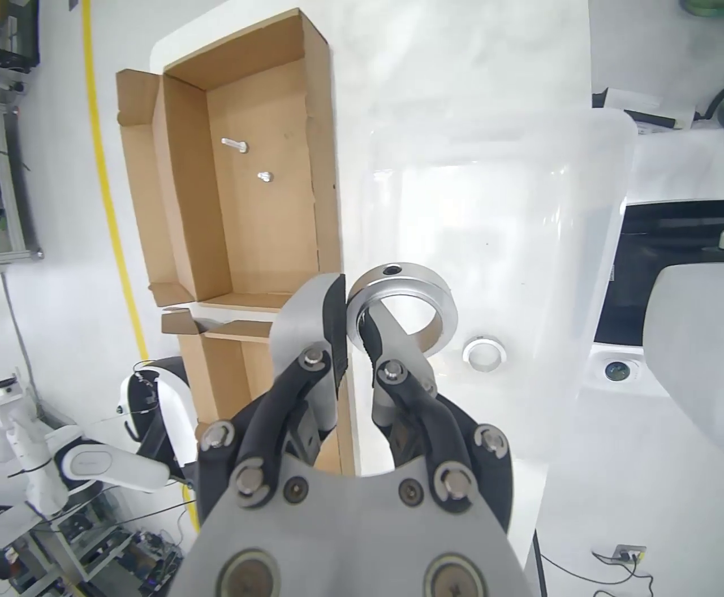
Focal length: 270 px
Prompt: Between the point at (154, 309) and the point at (94, 472), which is further from where the shot was taken?
A: the point at (154, 309)
B: the point at (94, 472)
Response: A

Prompt: Estimate the distance that separates the point at (536, 354) and the point at (601, 68).
A: 100.8 cm
B: 27.4 cm
C: 52.6 cm
Response: A

Prompt: Please report how much more distance separates the camera from the point at (601, 68) than from the point at (384, 574).
A: 143.0 cm
B: 31.0 cm
C: 66.6 cm
D: 306.9 cm
Response: C

Prompt: how much deeper in the frame is the point at (123, 490) than the point at (536, 354)
A: 227.9 cm
B: 413.7 cm
C: 751.1 cm
D: 1363.6 cm
Response: A

Prompt: Based on this photo, what's the distance between the point at (123, 490) and the point at (154, 309)?
A: 23.7 cm
B: 51.2 cm
C: 110.3 cm
D: 237.9 cm
Response: D

Prompt: Tell me the distance from the viewpoint to the point at (149, 237).
A: 53.0 cm
B: 32.8 cm
Response: A

Prompt: I need the actual distance from the point at (149, 237) to the point at (94, 472), not the on-screen one.
A: 81.8 cm
B: 57.2 cm
C: 116.9 cm
Response: C

